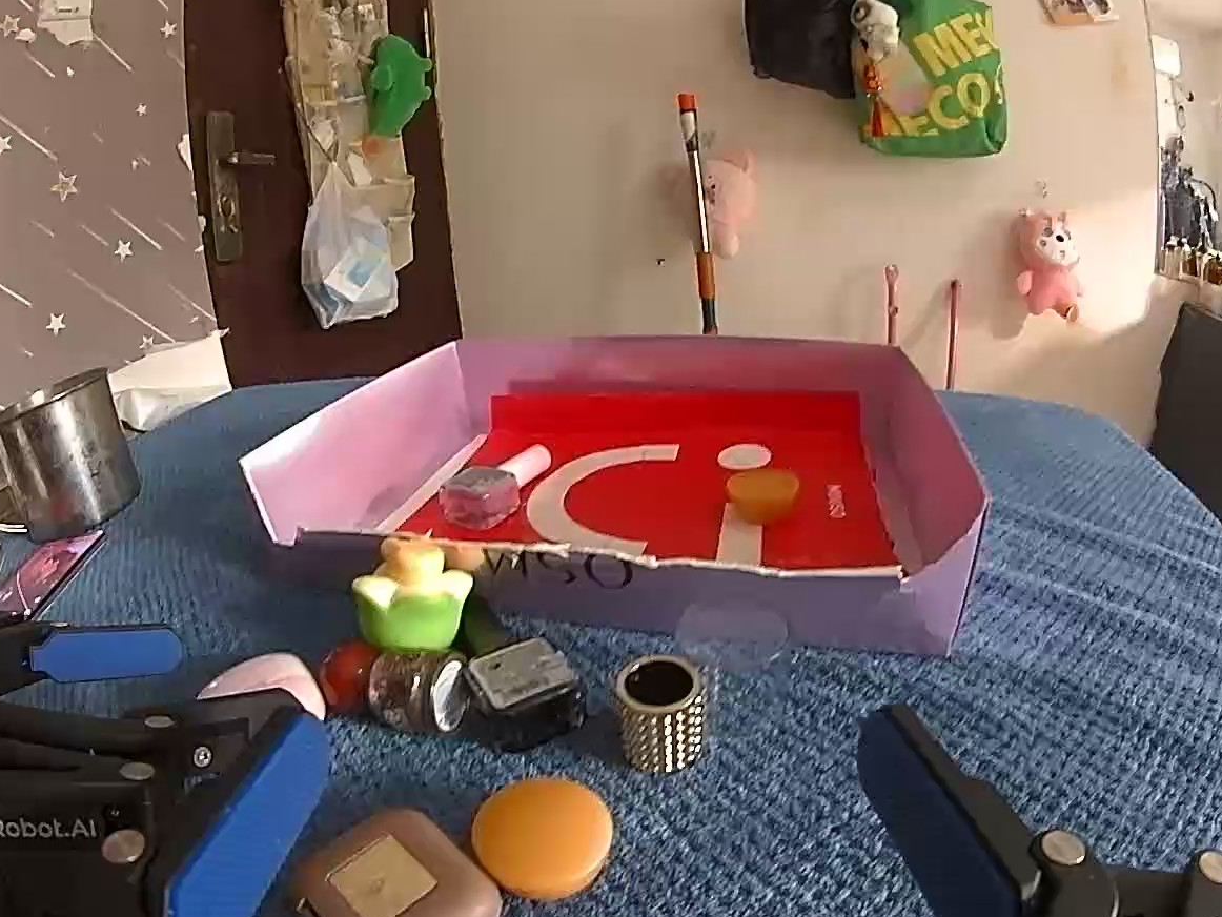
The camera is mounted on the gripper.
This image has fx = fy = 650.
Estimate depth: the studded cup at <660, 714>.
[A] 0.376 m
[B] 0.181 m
[B]
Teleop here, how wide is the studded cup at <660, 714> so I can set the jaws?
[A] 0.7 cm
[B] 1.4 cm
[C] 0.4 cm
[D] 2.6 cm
[D]
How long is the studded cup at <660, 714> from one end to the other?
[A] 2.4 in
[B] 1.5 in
[B]
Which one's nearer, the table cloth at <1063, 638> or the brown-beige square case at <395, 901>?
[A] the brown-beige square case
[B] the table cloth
[A]
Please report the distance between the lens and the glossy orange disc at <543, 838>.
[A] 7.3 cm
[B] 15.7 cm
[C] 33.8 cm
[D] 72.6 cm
[B]
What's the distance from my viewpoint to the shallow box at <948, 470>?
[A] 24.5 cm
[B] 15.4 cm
[A]
